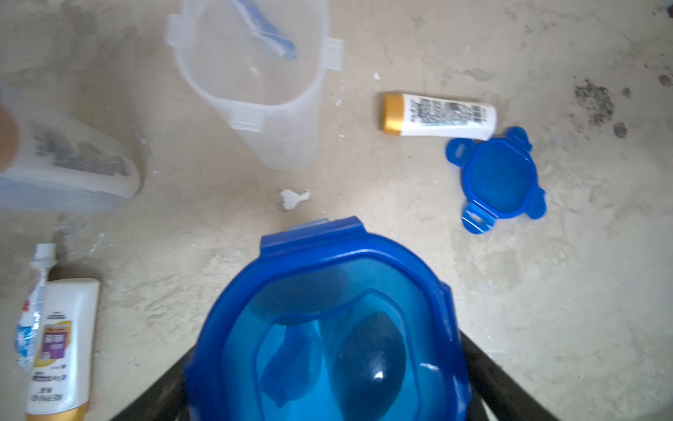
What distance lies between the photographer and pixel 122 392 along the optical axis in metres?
0.224

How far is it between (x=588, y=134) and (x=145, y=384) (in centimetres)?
54.9

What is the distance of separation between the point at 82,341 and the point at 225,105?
25.0cm

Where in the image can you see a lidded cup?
[327,317]

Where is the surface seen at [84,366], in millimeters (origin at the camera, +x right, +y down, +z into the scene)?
(-224, 132, 211)

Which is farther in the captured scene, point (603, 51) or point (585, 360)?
point (603, 51)

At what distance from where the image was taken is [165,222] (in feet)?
0.792

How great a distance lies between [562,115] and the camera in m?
0.286

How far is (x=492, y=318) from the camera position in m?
0.256

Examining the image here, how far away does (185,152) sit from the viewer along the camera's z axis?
250 mm

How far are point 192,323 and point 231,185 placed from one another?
0.134 m

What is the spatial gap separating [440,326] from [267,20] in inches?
12.72

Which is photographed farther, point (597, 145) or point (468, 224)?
point (597, 145)

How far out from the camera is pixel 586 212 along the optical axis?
276 mm

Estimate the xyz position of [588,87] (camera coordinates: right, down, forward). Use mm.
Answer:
(315, -140, 293)

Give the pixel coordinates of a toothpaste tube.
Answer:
(33, 309)

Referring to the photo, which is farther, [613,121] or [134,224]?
[613,121]

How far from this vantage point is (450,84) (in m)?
0.280

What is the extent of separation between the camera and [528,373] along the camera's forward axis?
25.3cm
